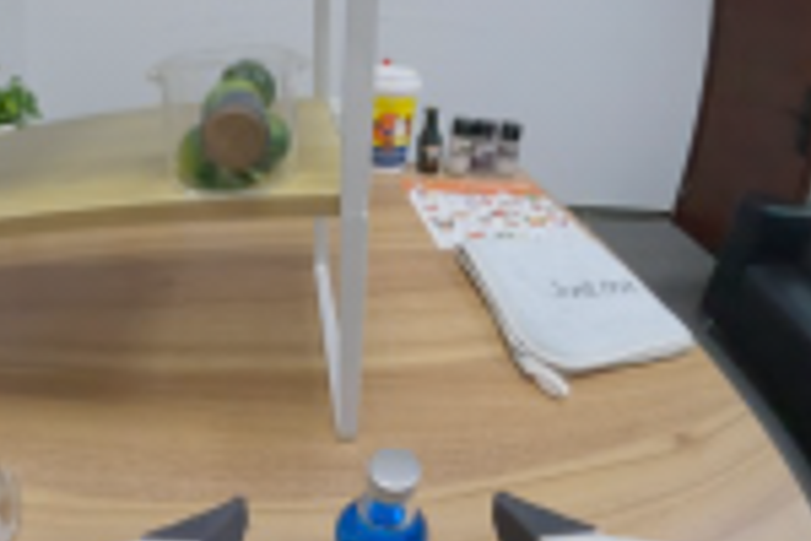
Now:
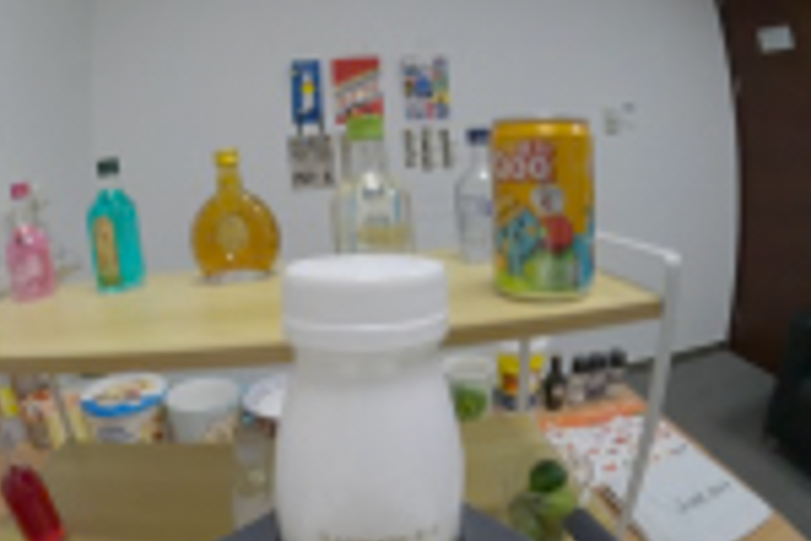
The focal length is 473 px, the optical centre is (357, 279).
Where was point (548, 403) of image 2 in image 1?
[421, 163]
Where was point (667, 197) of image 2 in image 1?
[625, 49]
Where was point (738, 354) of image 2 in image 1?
[681, 228]
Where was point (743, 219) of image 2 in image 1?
[706, 96]
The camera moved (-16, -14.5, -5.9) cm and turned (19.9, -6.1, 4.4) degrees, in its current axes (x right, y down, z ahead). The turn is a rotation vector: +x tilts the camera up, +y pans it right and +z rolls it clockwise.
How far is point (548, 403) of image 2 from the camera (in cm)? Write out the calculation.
In image 1: (421, 163)
Lens distortion: too large to triangulate
Depth by eye ≈ 73.4 cm
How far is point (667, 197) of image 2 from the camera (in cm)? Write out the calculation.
In image 1: (625, 49)
Lens distortion: too large to triangulate
Depth by eye ≈ 214.4 cm
